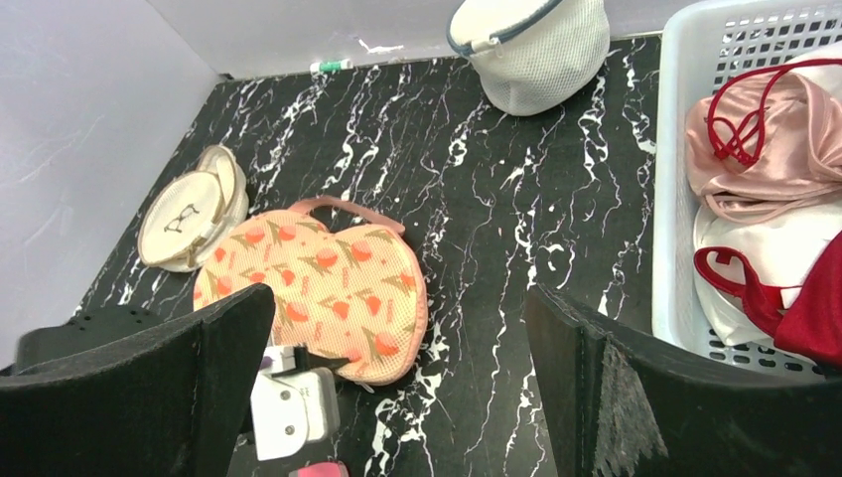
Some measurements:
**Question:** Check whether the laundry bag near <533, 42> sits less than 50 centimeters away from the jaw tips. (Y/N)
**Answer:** Y.

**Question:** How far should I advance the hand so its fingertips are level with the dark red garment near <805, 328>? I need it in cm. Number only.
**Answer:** 4.6

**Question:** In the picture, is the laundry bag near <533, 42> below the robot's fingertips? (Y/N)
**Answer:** N.

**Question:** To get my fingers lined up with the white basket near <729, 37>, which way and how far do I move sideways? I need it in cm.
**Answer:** 29.7 to the right

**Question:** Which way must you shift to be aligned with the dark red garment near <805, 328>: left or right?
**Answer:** right

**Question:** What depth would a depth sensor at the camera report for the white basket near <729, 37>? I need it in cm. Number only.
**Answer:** 39.1

